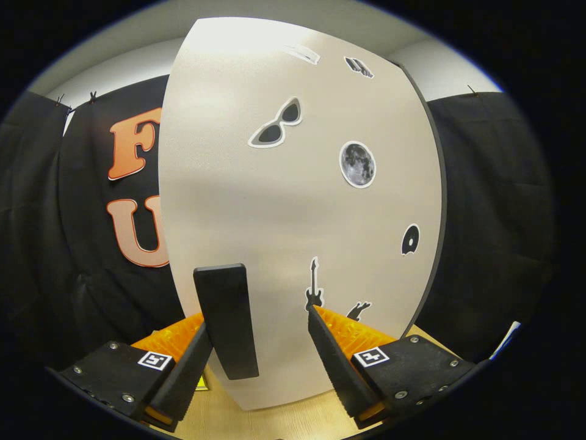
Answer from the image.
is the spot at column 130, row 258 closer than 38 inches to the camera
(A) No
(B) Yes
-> B
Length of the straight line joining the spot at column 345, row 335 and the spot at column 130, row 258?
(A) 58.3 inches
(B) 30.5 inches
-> B
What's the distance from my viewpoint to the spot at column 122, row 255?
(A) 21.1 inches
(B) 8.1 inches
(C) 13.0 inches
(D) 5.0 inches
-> A
